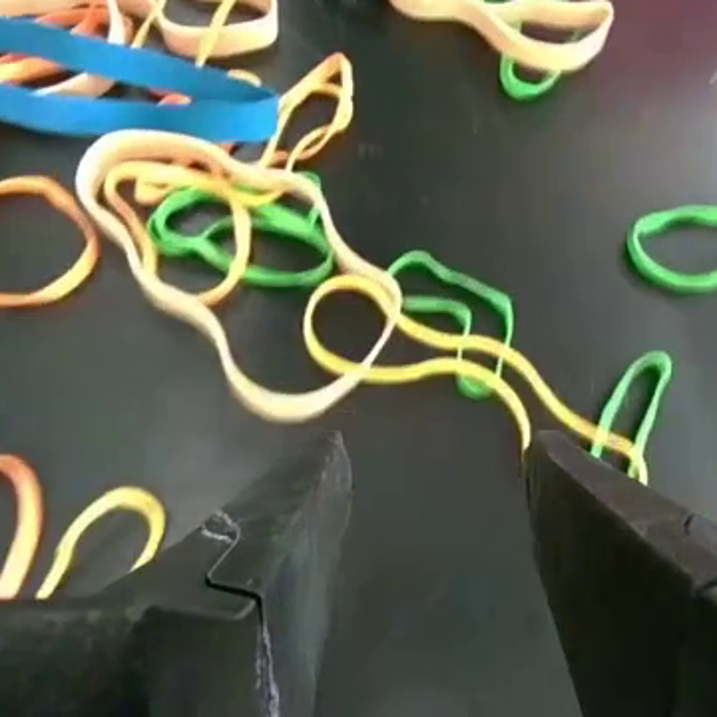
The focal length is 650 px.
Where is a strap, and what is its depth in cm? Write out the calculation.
Pixel: (232, 112)
Endpoints: (66, 132), (87, 39)
Apparent size = sqrt((87 - 66)^2 + (132 - 39)^2) = 95 px
Actual size: about 4.0 cm
Distance = focal length * actual size / apparent size = 650 * 4.0 / 95 = 27.4 cm
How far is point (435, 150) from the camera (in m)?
0.292
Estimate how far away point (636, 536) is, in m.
0.069
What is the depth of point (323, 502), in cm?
8.3
